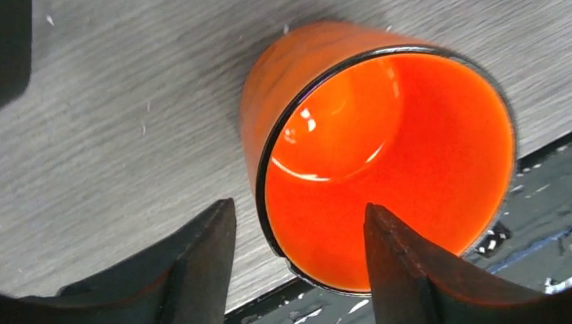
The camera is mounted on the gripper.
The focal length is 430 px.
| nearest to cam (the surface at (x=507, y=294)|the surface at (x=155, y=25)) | the surface at (x=507, y=294) |
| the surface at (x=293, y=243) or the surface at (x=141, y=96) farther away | the surface at (x=141, y=96) |
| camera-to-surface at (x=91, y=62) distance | 18.1 cm |
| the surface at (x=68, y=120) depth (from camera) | 18.9 cm |
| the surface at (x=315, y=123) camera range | 19.7 cm |
